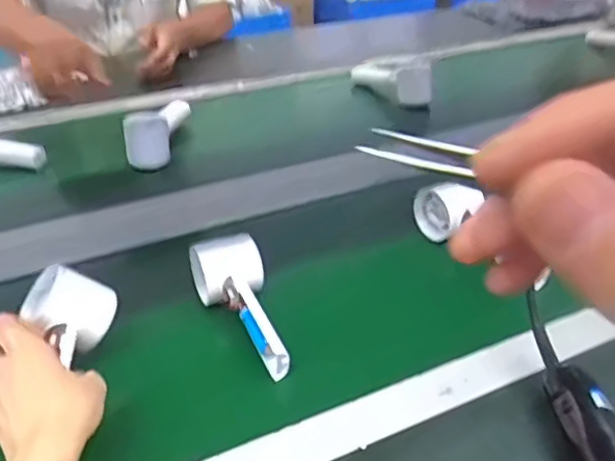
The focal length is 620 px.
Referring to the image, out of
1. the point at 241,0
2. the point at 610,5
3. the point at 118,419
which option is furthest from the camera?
the point at 241,0

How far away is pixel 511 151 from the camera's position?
0.124 m

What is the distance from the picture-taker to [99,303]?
0.511m

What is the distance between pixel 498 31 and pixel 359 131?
57.1 centimetres

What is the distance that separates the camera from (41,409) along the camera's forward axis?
1.256 feet

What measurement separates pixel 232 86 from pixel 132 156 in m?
0.290

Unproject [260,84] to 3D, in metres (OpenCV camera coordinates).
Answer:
(-0.082, -0.252, 1.062)

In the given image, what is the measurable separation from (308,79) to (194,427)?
2.343ft

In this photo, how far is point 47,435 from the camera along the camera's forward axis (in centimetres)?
36.7

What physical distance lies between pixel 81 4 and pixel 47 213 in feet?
1.690

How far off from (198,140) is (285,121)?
16.8 cm

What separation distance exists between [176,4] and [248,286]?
93.1 cm

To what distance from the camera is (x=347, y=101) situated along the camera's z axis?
1.076 metres

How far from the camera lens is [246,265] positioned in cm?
57.3

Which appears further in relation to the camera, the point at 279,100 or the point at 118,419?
the point at 279,100

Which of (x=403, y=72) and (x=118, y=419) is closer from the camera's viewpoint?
(x=118, y=419)

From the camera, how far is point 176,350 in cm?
55.6

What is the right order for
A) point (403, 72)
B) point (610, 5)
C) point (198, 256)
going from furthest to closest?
point (610, 5), point (403, 72), point (198, 256)

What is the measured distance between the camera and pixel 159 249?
683 mm

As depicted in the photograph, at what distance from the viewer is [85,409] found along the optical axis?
40.0cm

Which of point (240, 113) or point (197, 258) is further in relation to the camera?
point (240, 113)

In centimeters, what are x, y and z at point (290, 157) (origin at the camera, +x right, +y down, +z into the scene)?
(-3.2, -13.6, 114.6)

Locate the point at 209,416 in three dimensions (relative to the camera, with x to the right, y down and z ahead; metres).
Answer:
(-0.081, 0.155, 0.511)
